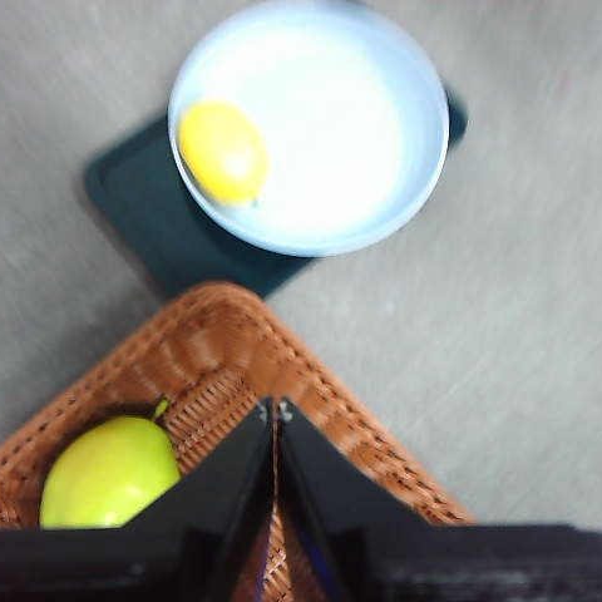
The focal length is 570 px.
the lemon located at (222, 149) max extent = 7.7 cm
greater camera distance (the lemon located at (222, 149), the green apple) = The lemon
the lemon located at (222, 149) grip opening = 5.4 cm
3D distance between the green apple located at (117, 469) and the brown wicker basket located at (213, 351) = 10.7 cm
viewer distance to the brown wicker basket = 37.9 cm
